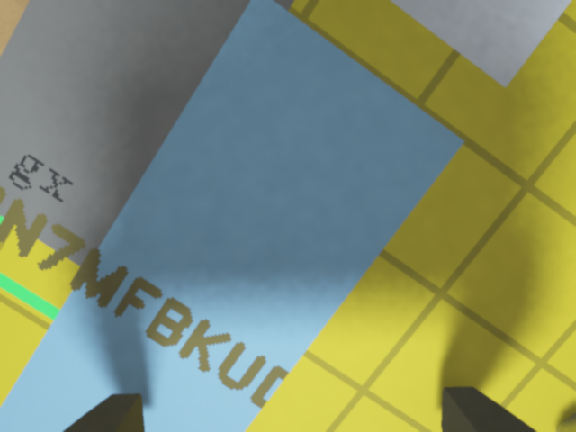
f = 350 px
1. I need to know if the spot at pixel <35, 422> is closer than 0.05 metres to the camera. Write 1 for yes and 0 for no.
0
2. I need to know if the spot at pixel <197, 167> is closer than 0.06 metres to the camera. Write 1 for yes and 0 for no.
0
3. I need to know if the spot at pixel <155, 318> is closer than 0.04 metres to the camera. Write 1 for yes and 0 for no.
0
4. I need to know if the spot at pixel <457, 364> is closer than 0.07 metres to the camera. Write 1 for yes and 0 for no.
0
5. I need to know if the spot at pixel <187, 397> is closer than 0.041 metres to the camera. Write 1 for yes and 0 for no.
0
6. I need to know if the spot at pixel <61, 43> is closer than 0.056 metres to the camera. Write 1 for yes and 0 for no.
0
